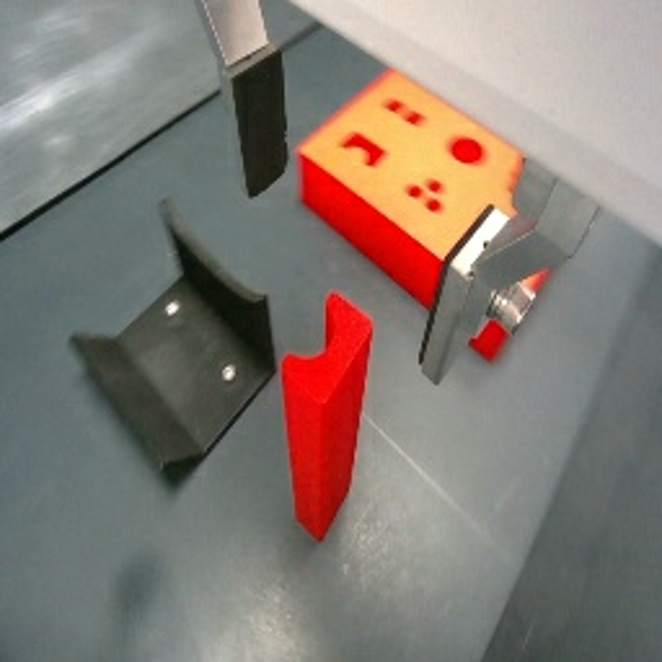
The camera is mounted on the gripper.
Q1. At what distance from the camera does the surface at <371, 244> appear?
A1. 0.383 m, roughly.

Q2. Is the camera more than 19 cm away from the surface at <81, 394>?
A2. yes

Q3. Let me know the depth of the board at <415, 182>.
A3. Looks like 0.371 m.

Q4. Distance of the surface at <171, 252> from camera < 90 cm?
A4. yes

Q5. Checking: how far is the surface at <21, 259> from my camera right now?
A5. The camera is 0.393 m from the surface at <21, 259>.

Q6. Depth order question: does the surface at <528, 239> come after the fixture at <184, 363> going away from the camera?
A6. no

